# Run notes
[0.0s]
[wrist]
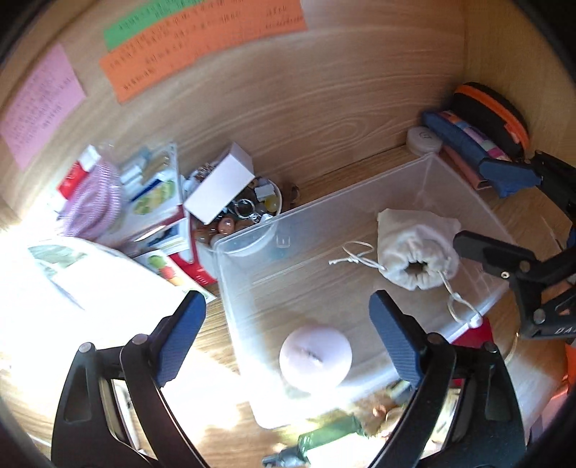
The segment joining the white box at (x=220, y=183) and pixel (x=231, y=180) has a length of 11 millimeters.
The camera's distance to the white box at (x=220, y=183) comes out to 189 millimeters.
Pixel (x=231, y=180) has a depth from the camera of 191 millimeters.
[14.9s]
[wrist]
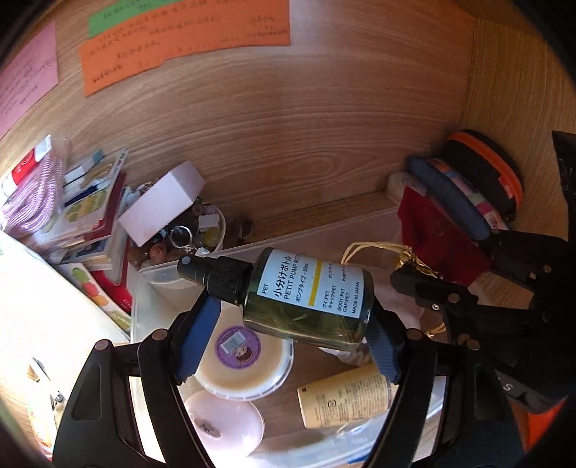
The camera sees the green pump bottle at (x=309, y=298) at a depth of 86 millimeters.
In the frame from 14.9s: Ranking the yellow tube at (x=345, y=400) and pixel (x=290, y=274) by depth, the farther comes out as the yellow tube at (x=345, y=400).
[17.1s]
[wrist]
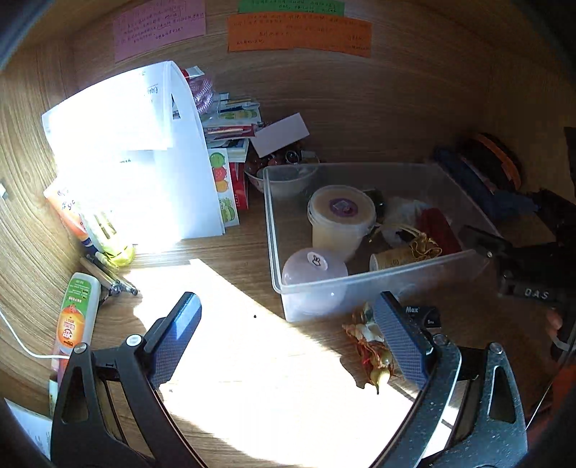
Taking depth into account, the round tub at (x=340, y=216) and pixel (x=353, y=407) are 188 millimeters apart.
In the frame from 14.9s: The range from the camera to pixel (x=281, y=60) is 167 millimeters.
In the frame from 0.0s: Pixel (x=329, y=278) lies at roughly 229 millimeters from the camera.
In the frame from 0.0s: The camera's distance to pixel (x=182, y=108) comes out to 178 millimeters.
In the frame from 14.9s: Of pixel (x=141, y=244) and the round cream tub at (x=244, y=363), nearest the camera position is the round cream tub at (x=244, y=363).
